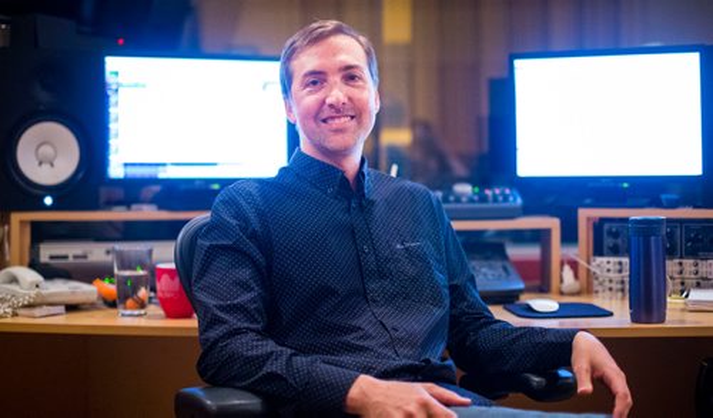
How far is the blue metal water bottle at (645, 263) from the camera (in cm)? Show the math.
Opposite edges: (647, 216), (647, 323)
True span ≈ 23.8 cm
Span in pixels = 323 − 216 = 107 px
Focal length ≈ 870 px
Depth = focal length × true span / span in pixels = 870 × 23.8 / 107 = 193.5 cm
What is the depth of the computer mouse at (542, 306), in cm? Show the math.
Opposite edges: (526, 304), (559, 304)
True span ≈ 7.6 cm
Span in pixels = 559 − 526 = 33 px
Depth = focal length × true span / span in pixels = 870 × 7.6 / 33 = 200.4 cm
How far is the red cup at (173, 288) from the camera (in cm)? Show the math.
Opposite edges: (158, 263), (182, 318)
True span ≈ 13.5 cm
Span in pixels = √((182 − 158)² + (318 − 263)²) = 60 px
Depth = focal length × true span / span in pixels = 870 × 13.5 / 60 = 195.8 cm
